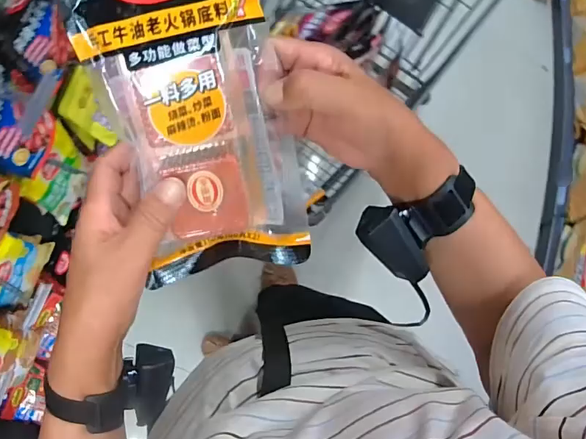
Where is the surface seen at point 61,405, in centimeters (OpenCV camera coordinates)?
(-16.2, 14.2, 28.2)

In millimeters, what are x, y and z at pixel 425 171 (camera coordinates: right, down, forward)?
(99, -34, 326)

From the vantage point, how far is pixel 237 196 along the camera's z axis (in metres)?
0.312

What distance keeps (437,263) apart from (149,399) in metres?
0.261

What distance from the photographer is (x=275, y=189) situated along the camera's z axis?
33.9 cm

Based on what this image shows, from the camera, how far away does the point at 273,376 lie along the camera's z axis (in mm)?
384

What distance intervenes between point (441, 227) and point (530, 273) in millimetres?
96

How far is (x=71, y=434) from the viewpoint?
283mm

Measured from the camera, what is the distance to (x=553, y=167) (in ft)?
5.210

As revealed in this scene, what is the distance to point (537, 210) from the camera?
72.88 inches

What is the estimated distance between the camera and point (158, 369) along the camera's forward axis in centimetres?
33.4

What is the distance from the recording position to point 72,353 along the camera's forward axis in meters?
0.273

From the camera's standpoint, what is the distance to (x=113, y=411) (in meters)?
0.304

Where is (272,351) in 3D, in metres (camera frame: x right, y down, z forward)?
(-0.016, 0.124, 0.415)
